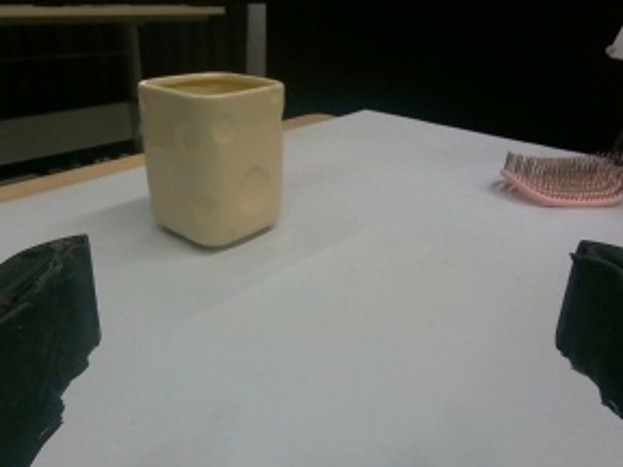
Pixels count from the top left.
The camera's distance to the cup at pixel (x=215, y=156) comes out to 11.8 inches.
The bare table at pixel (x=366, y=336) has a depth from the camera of 10.3 inches.
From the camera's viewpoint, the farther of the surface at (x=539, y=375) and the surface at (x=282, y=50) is the surface at (x=282, y=50).
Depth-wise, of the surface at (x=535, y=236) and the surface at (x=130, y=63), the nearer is the surface at (x=535, y=236).
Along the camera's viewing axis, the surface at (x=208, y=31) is 90.6 inches out.
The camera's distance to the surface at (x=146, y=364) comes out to 9.0 inches.
